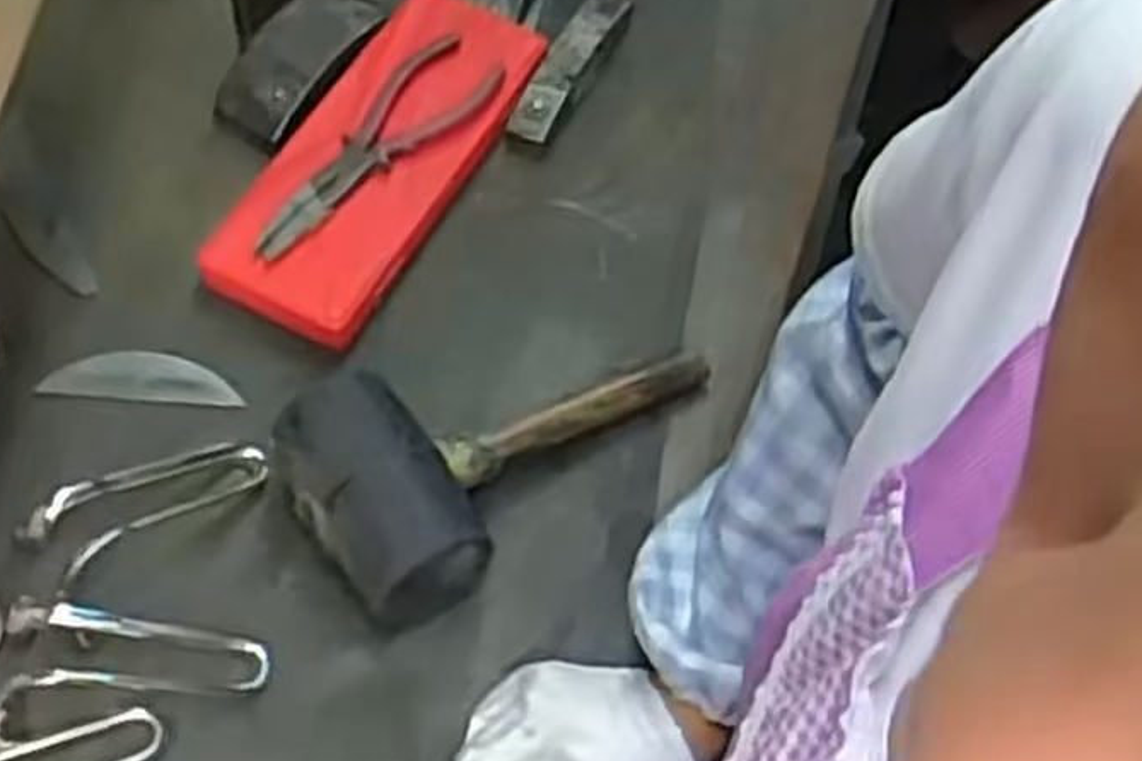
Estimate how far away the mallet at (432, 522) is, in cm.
69.8
